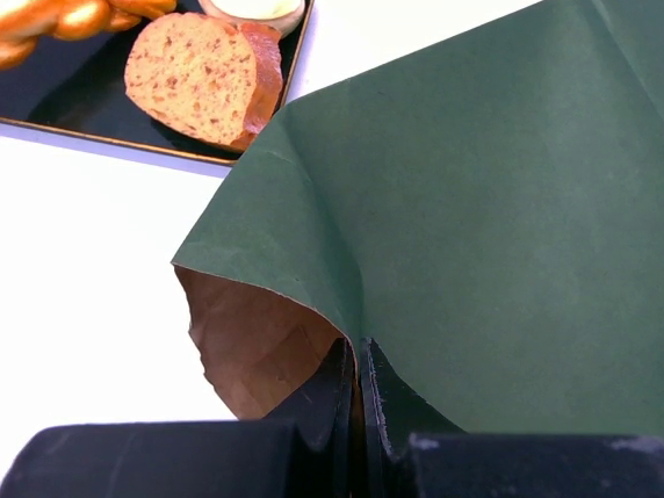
Is the loaf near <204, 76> too wide for the robot's fingers, which open to 0.18 m? (Y/N) N
The loaf is the destination. Which way should the rectangular tray near <65, 91> be pushed: left or right? Right
